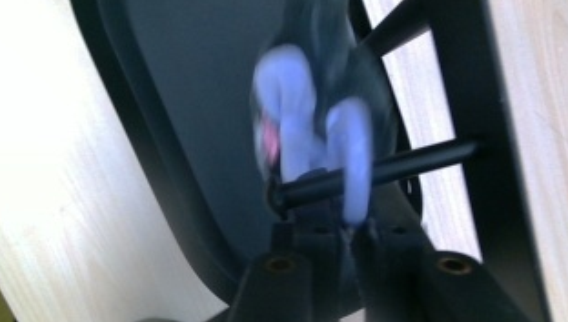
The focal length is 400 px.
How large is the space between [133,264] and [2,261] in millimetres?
95

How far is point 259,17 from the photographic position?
248 millimetres

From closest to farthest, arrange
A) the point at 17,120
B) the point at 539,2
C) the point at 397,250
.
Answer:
the point at 397,250 < the point at 539,2 < the point at 17,120

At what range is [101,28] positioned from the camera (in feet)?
0.82

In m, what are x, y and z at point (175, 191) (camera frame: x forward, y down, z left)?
(0.270, 0.021, 0.072)

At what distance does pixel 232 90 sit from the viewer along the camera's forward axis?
25.7 centimetres

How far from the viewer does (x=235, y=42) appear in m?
0.25

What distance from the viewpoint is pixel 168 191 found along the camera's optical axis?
0.27m

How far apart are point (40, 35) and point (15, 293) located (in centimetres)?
18.5

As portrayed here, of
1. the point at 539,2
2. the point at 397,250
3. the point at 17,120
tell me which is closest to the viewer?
the point at 397,250

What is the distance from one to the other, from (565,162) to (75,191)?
0.33 meters

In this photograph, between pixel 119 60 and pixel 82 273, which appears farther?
pixel 82 273

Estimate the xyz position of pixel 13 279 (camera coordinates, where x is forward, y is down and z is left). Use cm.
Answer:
(29.3, 8.6, 19.5)

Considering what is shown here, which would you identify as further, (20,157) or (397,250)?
(20,157)

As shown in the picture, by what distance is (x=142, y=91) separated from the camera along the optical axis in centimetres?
26.0

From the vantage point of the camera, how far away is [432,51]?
0.810ft

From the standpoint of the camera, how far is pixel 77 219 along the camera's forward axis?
0.921 ft

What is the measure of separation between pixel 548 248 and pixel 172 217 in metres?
0.26

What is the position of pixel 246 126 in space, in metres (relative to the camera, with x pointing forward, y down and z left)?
(0.259, -0.022, 0.024)

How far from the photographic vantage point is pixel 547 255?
26.5cm

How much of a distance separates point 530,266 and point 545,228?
24.8 cm

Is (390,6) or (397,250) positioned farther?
(390,6)

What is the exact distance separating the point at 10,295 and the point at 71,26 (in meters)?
0.20
